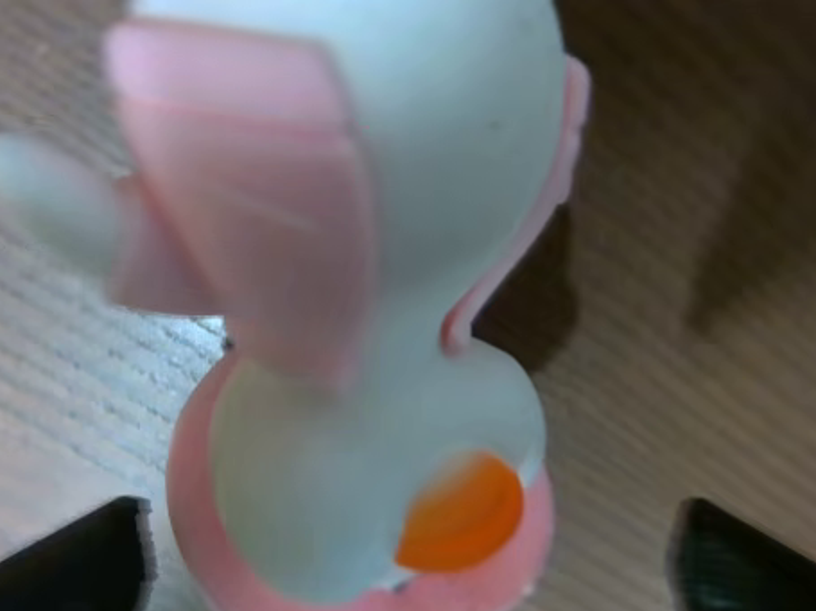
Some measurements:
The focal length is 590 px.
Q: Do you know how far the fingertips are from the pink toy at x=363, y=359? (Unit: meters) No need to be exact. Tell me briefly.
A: That's about 0.04 m.
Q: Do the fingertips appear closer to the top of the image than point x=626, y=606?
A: Yes.
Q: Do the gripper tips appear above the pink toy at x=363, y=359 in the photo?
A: No.
